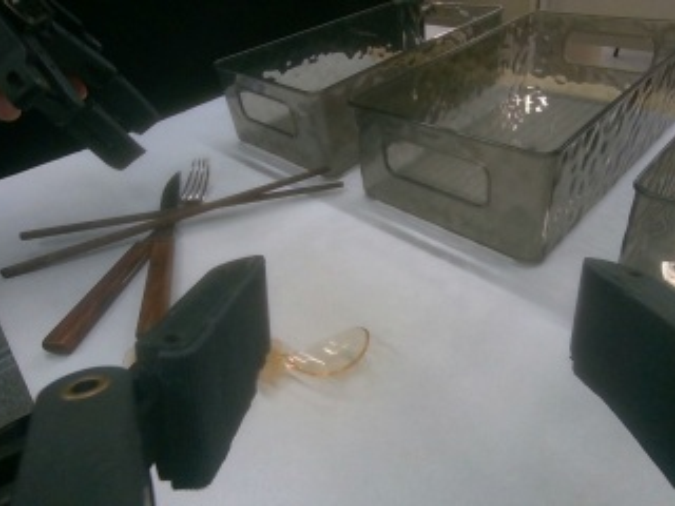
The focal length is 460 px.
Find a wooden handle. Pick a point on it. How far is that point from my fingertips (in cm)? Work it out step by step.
Where the fingertips would meet: at (415, 280), depth ≈ 11.2 cm
Wooden handle: at (72, 327), depth ≈ 27.2 cm
Ahead = object depth − fingertip depth = 27.2 − 11.2 = 16.0 cm
Right of the fingertips ≈ -19.1 cm
Down from the fingertips ≈ 3.8 cm
Straight-line distance = √(ahead² + right² + down²) = √(16.0² + (-19.1)² + 3.8²) = 25.2 cm
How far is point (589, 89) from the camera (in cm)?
45.0
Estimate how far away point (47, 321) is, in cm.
29.2
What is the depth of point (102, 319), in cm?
28.7
